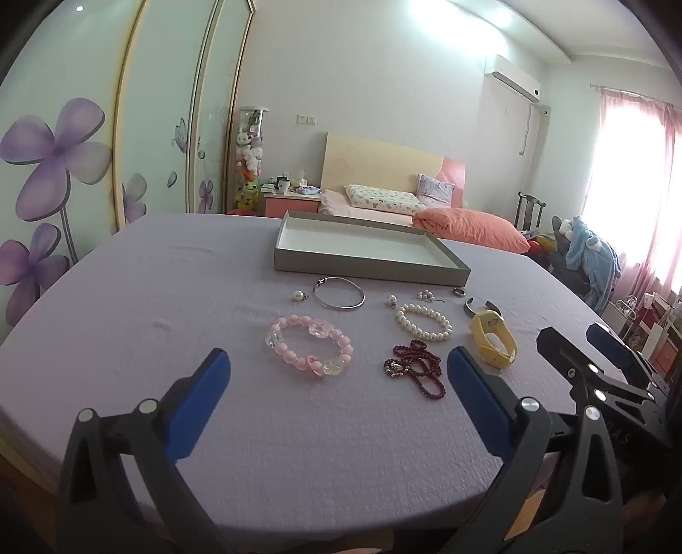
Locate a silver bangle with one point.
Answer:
(339,293)

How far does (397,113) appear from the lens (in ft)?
6.898

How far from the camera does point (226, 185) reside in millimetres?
2139

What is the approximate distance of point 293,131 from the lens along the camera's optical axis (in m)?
2.064

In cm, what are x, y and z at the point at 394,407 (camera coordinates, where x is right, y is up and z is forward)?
(4.7, -11.2, 20.5)

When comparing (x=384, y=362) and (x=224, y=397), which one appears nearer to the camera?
(x=224, y=397)

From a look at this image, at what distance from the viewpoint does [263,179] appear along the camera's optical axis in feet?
7.298

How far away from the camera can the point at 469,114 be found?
7.057ft

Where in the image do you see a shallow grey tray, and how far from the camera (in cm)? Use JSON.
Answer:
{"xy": [367, 273], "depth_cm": 39.4}

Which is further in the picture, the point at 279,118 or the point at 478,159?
the point at 478,159

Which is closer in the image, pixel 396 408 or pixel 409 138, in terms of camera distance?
pixel 396 408

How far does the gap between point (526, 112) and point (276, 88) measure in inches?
116.28

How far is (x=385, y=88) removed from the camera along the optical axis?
1.967 metres

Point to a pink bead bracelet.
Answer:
[310,350]

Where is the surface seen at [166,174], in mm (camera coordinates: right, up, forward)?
(-888, 535, 1052)

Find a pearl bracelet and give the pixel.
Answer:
(424, 323)

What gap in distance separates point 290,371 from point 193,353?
9.6 centimetres

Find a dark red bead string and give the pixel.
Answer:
(420, 371)

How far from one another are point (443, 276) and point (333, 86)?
7.522 feet

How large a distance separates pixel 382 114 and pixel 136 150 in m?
2.109

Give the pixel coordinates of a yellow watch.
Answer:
[495,339]

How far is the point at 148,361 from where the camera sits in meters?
0.190

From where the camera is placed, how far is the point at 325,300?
0.331 metres
